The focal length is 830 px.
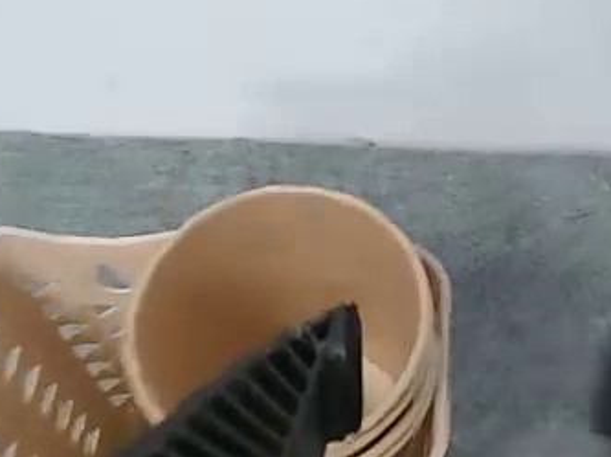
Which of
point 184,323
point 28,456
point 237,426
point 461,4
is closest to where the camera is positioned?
point 237,426

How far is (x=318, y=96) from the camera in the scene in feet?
1.49

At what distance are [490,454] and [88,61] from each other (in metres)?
0.29

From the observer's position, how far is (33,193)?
18.41 inches

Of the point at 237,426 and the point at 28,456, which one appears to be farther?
the point at 28,456

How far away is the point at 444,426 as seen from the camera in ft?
0.68

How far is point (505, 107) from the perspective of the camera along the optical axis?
1.442 feet

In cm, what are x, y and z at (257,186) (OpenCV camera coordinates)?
(-2.5, -2.3, 45.6)

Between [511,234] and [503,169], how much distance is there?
4.2 centimetres

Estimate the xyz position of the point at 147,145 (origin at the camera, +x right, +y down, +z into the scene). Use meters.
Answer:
(-0.087, -0.046, 0.478)

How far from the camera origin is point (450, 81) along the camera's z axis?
0.43 meters

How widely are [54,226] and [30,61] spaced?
9.0cm

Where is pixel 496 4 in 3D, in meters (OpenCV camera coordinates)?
(0.092, -0.109, 0.389)

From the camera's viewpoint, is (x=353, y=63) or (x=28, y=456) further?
(x=353, y=63)

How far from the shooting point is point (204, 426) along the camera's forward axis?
0.10 metres

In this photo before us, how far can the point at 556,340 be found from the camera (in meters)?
0.38

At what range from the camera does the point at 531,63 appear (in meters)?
0.41

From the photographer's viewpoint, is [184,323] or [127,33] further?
[127,33]

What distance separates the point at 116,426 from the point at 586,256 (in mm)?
232

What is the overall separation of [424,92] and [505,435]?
0.18m

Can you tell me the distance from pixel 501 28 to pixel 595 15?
1.81 inches

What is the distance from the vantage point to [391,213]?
43.6cm

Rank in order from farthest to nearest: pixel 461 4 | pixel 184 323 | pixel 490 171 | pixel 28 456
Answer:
pixel 490 171
pixel 461 4
pixel 28 456
pixel 184 323
